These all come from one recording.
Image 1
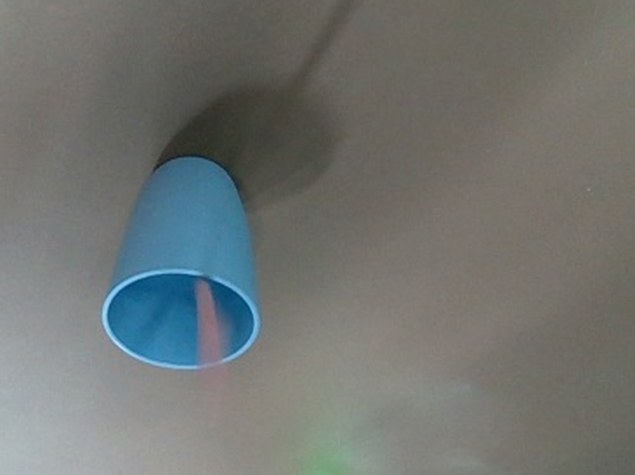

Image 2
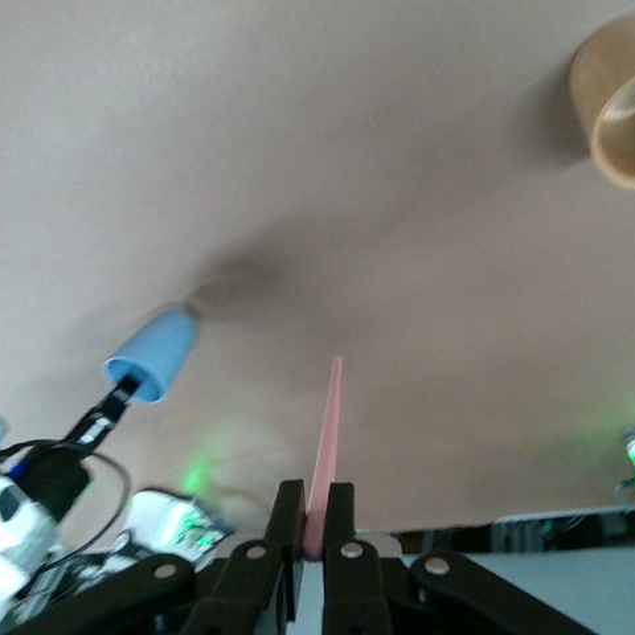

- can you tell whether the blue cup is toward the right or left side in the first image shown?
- left
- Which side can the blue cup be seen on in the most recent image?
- left
